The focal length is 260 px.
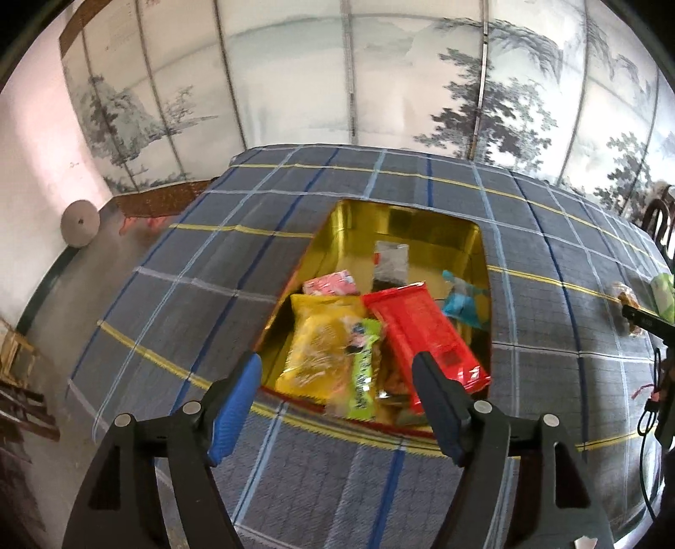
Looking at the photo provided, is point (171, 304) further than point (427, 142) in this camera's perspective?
No

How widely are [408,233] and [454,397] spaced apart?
0.262 m

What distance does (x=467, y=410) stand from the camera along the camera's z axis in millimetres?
68

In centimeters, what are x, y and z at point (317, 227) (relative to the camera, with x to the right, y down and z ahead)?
(-2.6, -8.0, 34.6)

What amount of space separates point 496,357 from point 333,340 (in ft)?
0.526

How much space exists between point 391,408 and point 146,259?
41.2 cm

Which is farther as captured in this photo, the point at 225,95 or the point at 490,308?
the point at 225,95

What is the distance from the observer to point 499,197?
389 mm

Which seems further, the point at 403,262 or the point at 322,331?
the point at 403,262

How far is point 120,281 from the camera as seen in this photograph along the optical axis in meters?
1.271

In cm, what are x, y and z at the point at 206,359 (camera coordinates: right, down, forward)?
(-13.1, 7.2, 23.0)

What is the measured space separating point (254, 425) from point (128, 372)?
6.85 inches

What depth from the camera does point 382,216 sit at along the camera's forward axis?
30.4cm

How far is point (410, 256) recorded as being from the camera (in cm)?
30.0

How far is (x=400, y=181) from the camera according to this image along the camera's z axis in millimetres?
422

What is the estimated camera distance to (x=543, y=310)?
0.774 feet

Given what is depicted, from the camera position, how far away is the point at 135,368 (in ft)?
0.726

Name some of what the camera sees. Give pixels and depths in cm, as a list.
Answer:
- gold tin [404, 219]: 29.6 cm
- green bar [365, 371]: 16.3 cm
- teal packet [462, 305]: 20.6 cm
- yellow bag [320, 342]: 19.4 cm
- red packet [418, 320]: 18.7 cm
- pink packet [331, 284]: 24.6 cm
